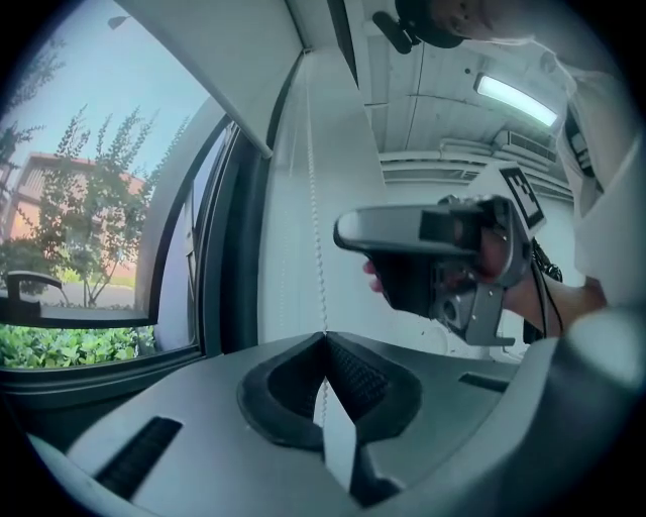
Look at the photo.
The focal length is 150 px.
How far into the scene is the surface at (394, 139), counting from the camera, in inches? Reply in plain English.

The range from the camera to the surface at (394, 139) is 62.4 inches.

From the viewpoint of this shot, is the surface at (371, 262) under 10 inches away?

Yep.

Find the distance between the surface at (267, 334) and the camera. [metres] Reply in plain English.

The camera is separated from the surface at (267, 334) by 0.242 metres.

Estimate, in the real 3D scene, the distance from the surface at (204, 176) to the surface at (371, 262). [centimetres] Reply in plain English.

The actual distance between the surface at (204, 176) and the surface at (371, 262) is close to 42.4 centimetres.

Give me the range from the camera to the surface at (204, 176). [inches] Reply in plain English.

In this image, the depth of the surface at (204, 176) is roughly 11.4 inches.

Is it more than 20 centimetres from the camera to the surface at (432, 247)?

Nope.

